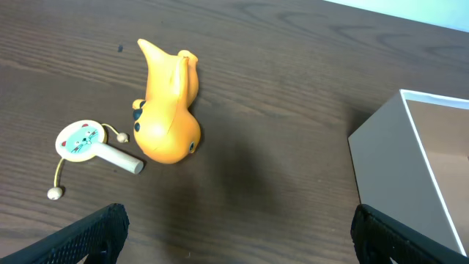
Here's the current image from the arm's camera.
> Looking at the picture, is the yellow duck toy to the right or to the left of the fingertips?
left
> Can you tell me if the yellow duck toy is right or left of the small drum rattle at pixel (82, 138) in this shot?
right
